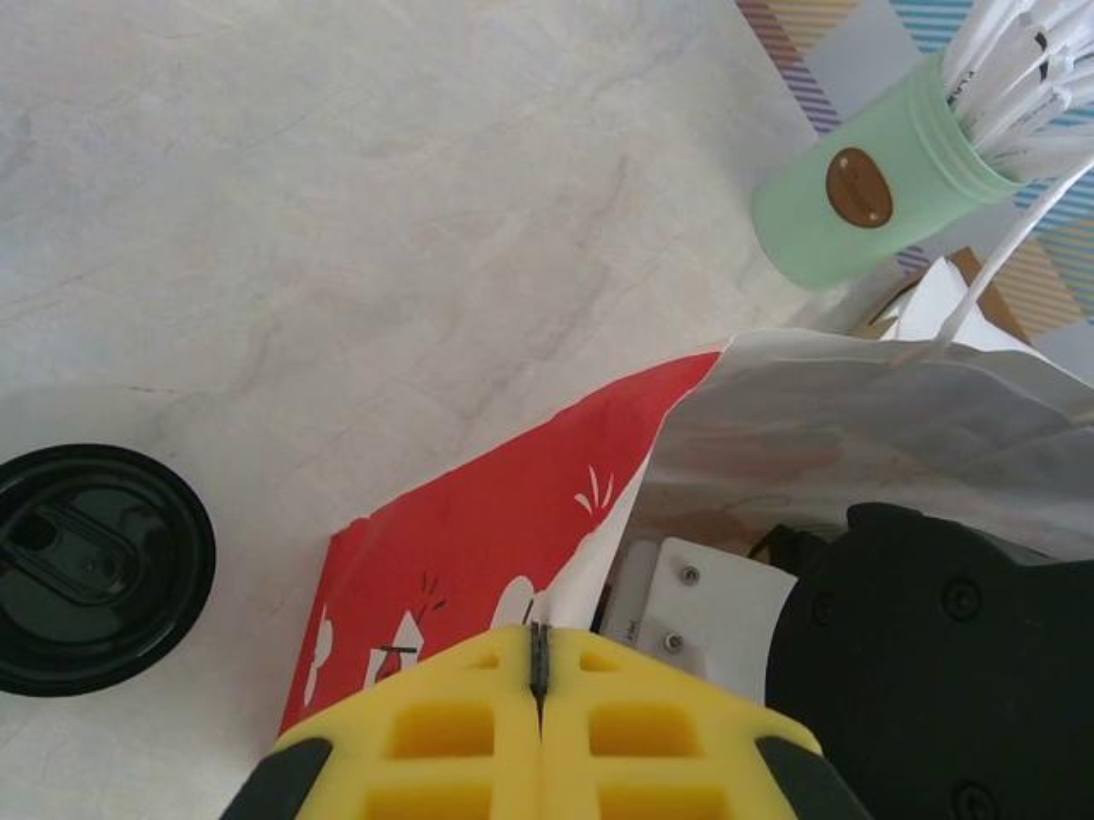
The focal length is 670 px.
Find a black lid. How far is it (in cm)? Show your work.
Pixel: (108, 550)
Endpoints: (107, 446), (107, 685)
Apparent span = 685 - 446 = 239 px
True span ≈ 8.8 cm
Depth = focal length × true span / apparent span = 670 × 8.8 / 239 = 24.7 cm
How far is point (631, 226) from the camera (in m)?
0.469
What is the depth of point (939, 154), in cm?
41.1
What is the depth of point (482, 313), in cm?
39.4
